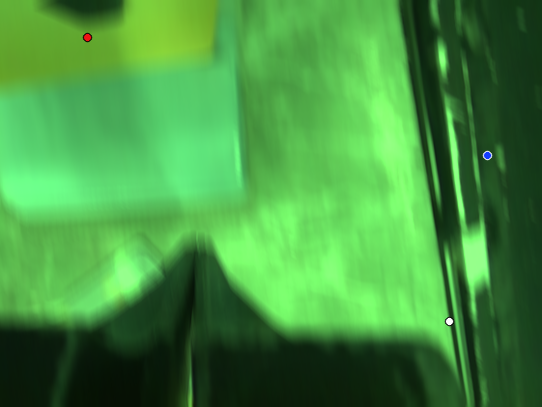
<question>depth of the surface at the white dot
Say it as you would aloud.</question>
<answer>two hundred twenty millimetres</answer>
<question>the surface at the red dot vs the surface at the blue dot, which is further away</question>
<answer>the surface at the blue dot</answer>
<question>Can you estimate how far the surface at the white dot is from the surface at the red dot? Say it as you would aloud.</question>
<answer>two hundred six millimetres</answer>
